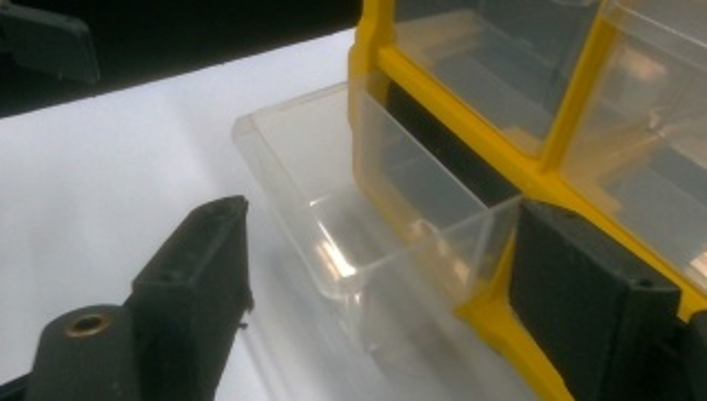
Compare the depth of point (182, 278) and point (679, 247). Which is farther?
point (679, 247)
Compare the depth of point (280, 187) and point (397, 247). Which is farther?
point (397, 247)
Compare the depth of point (140, 23) and point (513, 362). Which is farther?
point (140, 23)
For this image, determine the depth of point (504, 136). (in m) Number only.
0.215
What is the direct line distance between point (504, 136) and point (280, 187) (m)? Number only.
0.103
